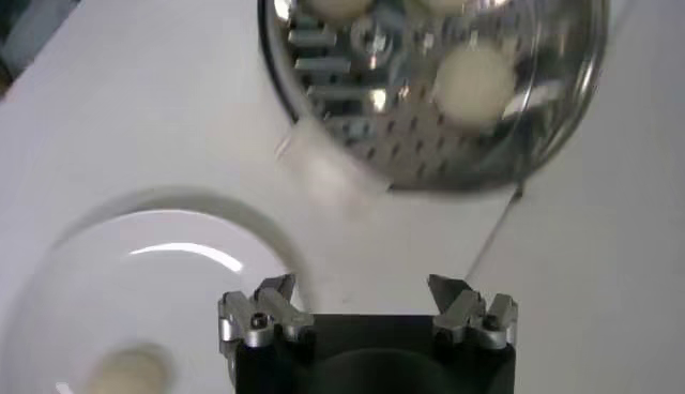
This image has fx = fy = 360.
Prompt: Depth estimate for the steamer at (429, 150), please. Roughly is fine.
Response: roughly 14 in

Prompt: How far away does the plate at (161, 278) sit from the point where this was shot? Roughly is fine.
Response: roughly 16 in

Prompt: What depth would a depth sensor at the camera report for the point at (404, 108)? Roughly is fine.
Response: roughly 13 in

Prompt: Find the distance between the point at (642, 281) and the camera. Roughly is fine.
Response: roughly 26 in

Prompt: Judging from the image, how far is the steamer at (429, 150) from the plate at (161, 278)? Roughly is fine.
Response: roughly 13 in

Prompt: Depth estimate for the point at (51, 166), please. Roughly is fine.
Response: roughly 15 in

Prompt: Along the viewing direction, how far away is the point at (376, 136)? Roughly is fine.
Response: roughly 13 in

